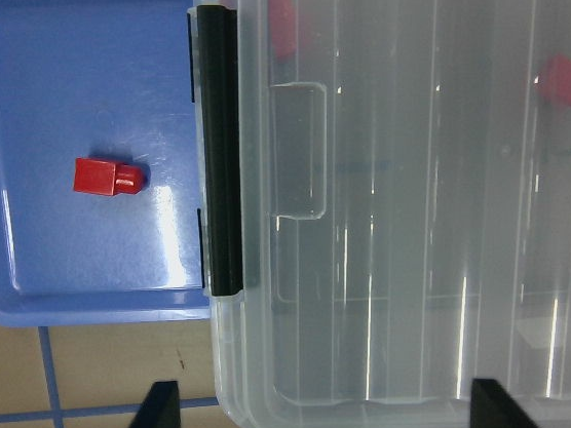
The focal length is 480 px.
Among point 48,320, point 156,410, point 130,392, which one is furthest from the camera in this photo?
point 130,392

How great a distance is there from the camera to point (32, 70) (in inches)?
17.62

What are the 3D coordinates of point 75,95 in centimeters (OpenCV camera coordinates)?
(-19.9, -11.2, 45.2)

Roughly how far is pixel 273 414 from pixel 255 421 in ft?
0.047

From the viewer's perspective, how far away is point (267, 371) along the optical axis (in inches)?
13.01

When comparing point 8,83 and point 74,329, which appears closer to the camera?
point 8,83

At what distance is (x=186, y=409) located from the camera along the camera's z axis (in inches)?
20.02

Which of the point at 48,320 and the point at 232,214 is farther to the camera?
the point at 48,320

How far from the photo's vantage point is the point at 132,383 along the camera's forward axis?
1.648ft

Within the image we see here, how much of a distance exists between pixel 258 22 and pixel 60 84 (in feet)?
0.832

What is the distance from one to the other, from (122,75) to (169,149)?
81 millimetres

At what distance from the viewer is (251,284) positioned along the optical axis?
31.4 cm

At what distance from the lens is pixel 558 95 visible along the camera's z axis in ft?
1.023

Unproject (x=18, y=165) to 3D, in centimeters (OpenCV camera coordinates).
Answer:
(-25.7, -4.7, 46.2)

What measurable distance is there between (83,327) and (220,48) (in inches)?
13.46

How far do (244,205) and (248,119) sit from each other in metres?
0.054

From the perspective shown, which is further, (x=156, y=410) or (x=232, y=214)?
(x=232, y=214)

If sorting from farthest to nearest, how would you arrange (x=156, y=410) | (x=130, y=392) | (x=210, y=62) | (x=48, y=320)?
(x=130, y=392)
(x=48, y=320)
(x=210, y=62)
(x=156, y=410)

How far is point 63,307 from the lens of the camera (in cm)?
47.1

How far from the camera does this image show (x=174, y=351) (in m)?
0.497

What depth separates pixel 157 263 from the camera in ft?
1.579

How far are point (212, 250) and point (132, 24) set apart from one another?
10.31 inches

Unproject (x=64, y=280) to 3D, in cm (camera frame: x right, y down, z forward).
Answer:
(-22.3, 6.7, 48.2)
